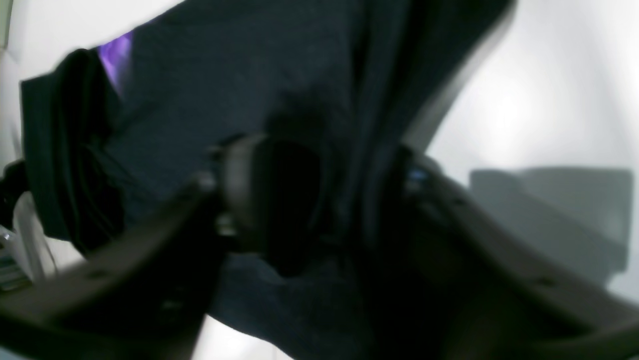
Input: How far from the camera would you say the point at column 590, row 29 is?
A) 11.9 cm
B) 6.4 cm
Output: B
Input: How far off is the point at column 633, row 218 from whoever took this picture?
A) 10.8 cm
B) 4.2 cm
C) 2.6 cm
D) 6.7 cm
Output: D
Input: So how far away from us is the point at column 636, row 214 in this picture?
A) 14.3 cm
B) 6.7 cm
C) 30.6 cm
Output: B
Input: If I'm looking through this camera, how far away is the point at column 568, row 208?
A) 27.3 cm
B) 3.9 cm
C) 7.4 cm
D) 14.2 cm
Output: C
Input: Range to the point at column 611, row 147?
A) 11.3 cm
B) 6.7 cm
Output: B
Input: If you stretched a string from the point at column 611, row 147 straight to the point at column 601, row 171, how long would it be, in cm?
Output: 0.6 cm.
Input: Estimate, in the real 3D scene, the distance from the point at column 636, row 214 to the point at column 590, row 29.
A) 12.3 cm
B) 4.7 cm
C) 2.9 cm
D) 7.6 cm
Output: B
